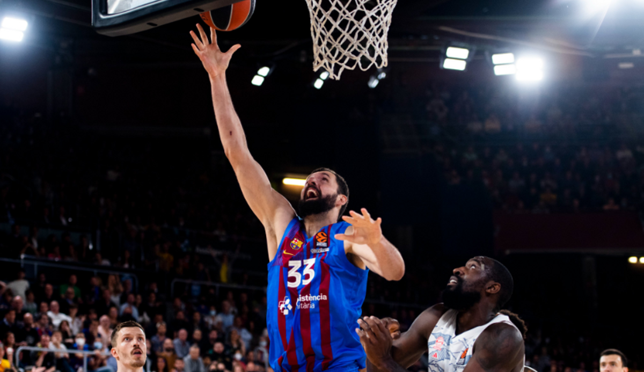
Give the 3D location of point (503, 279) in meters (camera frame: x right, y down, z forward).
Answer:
(1.01, 0.52, 3.74)

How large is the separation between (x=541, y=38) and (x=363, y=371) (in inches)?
430

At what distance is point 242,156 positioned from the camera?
3.93 meters

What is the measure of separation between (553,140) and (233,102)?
9076 mm

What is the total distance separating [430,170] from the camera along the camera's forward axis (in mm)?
16953

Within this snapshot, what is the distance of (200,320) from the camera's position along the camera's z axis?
12.2 meters

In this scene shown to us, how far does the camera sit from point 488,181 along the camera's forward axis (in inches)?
670

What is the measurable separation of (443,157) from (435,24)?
528 cm

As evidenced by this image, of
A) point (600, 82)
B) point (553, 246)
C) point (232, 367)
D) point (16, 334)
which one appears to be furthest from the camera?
point (600, 82)

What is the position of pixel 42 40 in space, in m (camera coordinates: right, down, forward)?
(-6.36, -3.31, 15.30)

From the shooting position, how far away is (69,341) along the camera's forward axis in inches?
364

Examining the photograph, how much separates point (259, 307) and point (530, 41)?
25.2ft

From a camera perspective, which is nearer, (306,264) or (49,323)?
(306,264)

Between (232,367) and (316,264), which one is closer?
(316,264)

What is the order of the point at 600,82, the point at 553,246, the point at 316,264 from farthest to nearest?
1. the point at 600,82
2. the point at 553,246
3. the point at 316,264

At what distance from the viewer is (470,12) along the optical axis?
40.8ft

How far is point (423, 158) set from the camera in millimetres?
16969

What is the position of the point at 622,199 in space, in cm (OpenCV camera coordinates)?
(727, 32, 1627)

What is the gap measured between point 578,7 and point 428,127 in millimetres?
5946

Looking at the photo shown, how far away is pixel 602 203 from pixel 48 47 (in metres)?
13.8

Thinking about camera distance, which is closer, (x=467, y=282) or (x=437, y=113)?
(x=467, y=282)

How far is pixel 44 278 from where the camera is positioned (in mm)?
10492

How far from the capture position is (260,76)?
1434 cm
